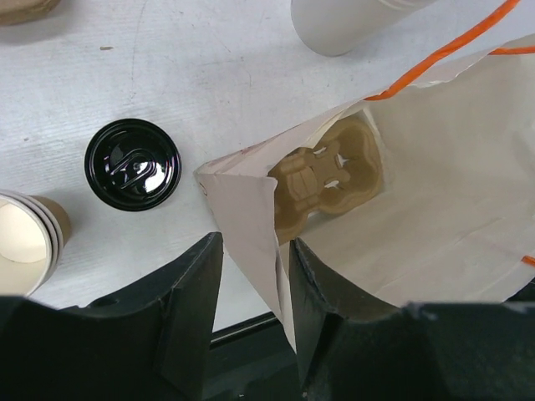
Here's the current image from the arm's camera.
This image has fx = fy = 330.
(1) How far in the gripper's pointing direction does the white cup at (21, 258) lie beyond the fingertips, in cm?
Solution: Around 7.2 cm forward.
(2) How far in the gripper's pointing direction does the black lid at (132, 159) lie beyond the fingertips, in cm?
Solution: Around 16.0 cm forward.
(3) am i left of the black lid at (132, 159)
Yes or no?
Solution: no
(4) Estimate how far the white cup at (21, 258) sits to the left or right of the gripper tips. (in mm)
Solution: Something like 231 mm to the left.
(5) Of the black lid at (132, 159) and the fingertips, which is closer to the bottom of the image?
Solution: The fingertips are closer to the bottom edge than the black lid at (132, 159).
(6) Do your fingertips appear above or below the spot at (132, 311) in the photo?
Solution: In the photo, the fingertips are above the spot at (132, 311).
